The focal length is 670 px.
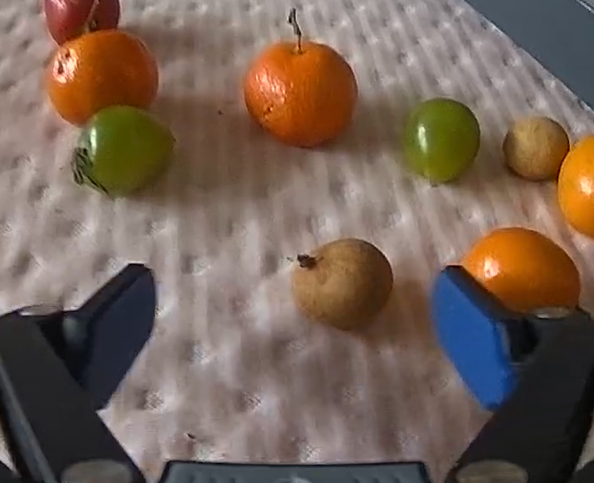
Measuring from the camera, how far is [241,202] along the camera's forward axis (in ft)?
0.710

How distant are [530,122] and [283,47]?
0.092 m

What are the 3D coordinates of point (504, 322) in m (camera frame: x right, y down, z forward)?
(0.033, 0.014, 0.104)

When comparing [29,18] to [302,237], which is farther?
[29,18]

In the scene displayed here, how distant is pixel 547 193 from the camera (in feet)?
0.747

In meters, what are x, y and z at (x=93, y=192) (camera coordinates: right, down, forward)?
(-0.067, -0.015, 0.214)

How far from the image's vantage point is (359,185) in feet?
0.739

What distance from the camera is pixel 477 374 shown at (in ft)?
0.368

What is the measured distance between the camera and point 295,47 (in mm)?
227

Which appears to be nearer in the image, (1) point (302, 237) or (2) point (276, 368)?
(2) point (276, 368)

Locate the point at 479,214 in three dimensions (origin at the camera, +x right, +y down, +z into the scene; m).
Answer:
(0.061, -0.008, 0.220)

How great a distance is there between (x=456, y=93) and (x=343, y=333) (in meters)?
0.127

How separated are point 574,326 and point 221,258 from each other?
121mm

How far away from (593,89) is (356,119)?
99 mm

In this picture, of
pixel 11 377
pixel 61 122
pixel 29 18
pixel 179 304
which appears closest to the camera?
pixel 11 377

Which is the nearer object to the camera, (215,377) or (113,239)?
(215,377)

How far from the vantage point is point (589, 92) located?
25.1 cm

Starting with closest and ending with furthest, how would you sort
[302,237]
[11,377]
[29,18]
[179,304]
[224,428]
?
[11,377]
[224,428]
[179,304]
[302,237]
[29,18]

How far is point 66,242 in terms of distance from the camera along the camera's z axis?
0.654 ft

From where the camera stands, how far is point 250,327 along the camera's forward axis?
0.609 ft

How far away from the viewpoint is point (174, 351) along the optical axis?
7.03 inches

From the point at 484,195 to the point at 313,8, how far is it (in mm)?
135

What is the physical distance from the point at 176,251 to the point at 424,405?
3.37 inches
